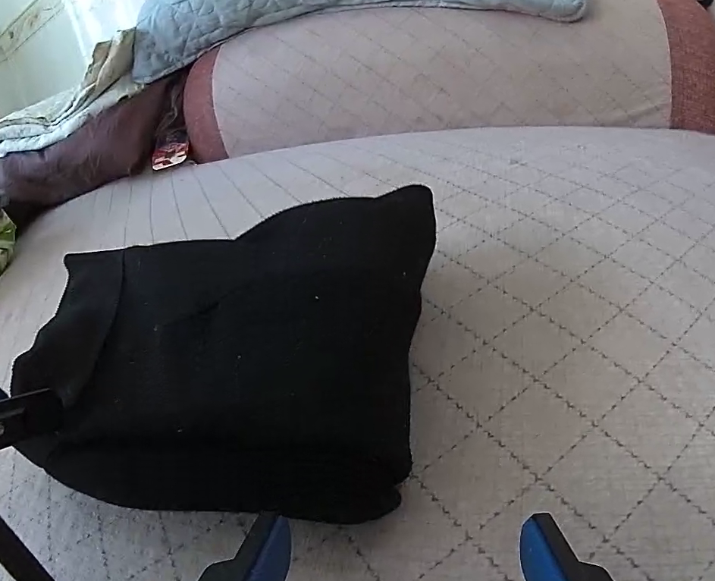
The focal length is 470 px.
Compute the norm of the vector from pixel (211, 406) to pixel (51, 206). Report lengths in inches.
32.7in
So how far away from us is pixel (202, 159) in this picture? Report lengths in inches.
27.9in
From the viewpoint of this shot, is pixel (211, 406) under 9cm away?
no
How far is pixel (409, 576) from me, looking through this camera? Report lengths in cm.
12.9cm
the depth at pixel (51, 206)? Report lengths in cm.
74.3cm
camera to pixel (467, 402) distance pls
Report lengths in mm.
187mm
